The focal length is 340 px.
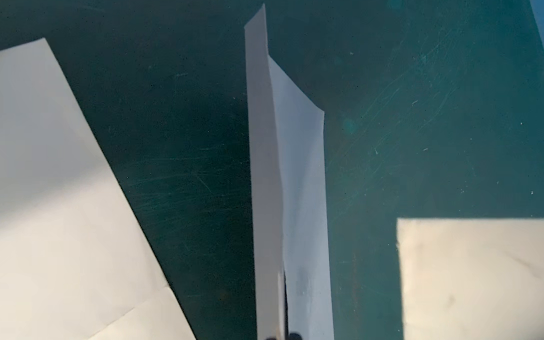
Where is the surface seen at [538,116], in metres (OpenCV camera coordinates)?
(0.311, -0.059, 0.379)

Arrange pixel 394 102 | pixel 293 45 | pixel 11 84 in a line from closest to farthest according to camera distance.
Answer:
pixel 11 84
pixel 293 45
pixel 394 102

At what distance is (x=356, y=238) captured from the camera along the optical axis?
246mm

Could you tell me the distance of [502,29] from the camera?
0.35 metres

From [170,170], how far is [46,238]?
6.2 centimetres

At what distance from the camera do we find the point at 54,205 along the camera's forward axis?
16.2 cm

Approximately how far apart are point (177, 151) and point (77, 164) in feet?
0.16

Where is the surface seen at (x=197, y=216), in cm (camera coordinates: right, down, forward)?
(-4.2, 2.4, 19.4)

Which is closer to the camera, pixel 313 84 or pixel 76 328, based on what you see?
pixel 76 328

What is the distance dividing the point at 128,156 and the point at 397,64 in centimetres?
21.5

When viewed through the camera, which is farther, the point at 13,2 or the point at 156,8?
the point at 156,8

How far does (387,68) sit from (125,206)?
0.21 metres

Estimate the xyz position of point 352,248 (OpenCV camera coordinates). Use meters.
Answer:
(0.058, 0.053, 0.244)

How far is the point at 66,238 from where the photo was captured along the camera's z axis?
16.5 centimetres

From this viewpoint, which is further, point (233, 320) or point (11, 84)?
point (233, 320)

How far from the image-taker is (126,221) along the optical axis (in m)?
0.18

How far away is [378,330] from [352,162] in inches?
4.64

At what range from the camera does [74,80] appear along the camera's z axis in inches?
6.54

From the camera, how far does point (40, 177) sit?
0.525 ft

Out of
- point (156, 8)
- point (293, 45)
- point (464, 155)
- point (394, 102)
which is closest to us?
point (156, 8)

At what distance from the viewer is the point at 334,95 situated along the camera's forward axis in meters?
0.24

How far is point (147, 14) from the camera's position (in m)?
0.18

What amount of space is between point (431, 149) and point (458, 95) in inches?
2.54
